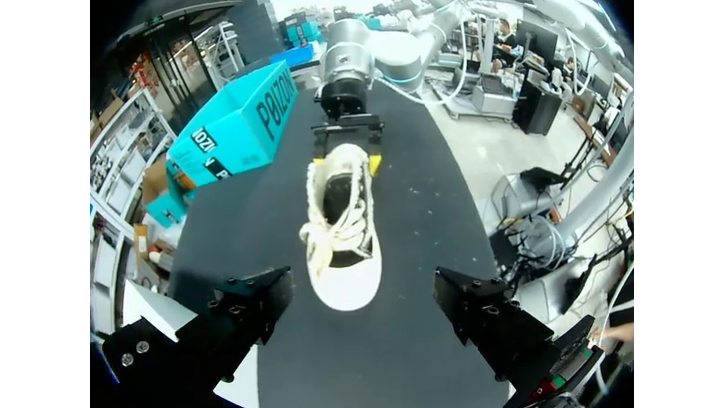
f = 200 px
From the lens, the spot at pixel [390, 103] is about 49.9 centimeters away.
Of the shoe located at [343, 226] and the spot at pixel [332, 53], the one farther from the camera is the spot at pixel [332, 53].
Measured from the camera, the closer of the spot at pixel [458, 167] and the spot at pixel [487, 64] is the spot at pixel [458, 167].
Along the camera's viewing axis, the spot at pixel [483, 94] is 138.2 centimeters out.
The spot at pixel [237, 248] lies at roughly 30.8 centimeters from the camera.
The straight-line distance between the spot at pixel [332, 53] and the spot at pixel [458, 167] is 34.0 centimeters.
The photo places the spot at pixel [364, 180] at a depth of 24.0 centimeters.
